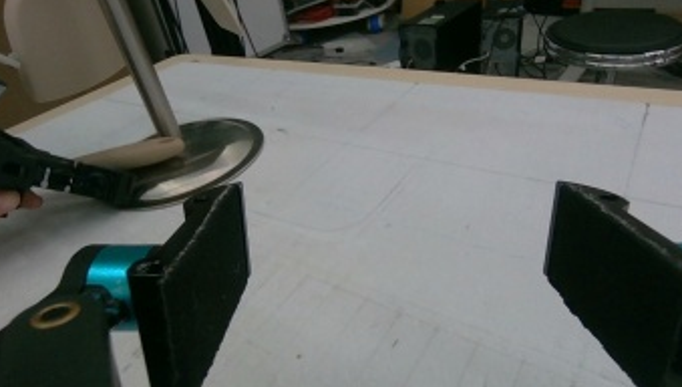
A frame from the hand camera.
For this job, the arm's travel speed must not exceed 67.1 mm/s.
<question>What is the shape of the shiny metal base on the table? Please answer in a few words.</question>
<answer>A flat, round disc</answer>
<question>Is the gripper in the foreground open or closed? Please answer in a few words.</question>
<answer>It is open</answer>
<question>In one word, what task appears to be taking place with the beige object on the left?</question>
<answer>Grasping</answer>
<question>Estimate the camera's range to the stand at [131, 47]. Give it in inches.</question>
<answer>13 in</answer>
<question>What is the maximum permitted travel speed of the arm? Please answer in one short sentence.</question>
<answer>The maximum permitted travel speed is 67.1 mm/s.</answer>
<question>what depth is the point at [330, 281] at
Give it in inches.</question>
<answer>9 in</answer>
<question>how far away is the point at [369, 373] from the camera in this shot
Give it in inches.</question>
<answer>7 in</answer>
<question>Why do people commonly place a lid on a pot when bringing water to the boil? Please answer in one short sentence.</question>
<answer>A lid retains heat, so the water boils sooner.</answer>
